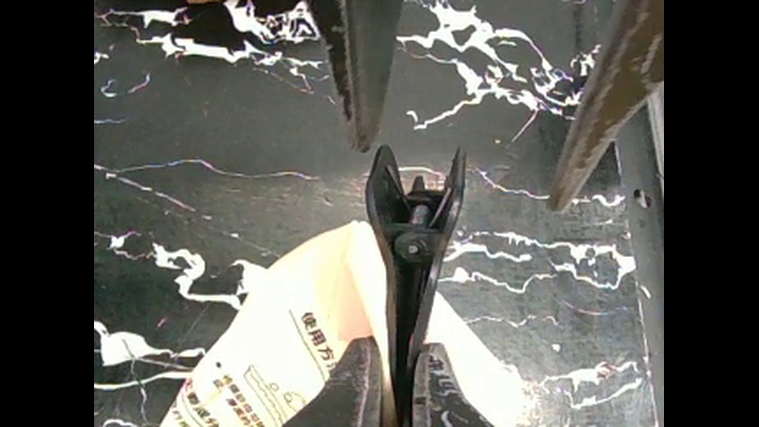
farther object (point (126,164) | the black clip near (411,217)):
point (126,164)
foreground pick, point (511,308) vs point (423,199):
point (423,199)
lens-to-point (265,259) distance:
31.0 centimeters
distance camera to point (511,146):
36.9 centimeters
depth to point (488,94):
37.7 centimeters
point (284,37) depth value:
35.3 centimeters
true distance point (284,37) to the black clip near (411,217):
21.0 centimeters
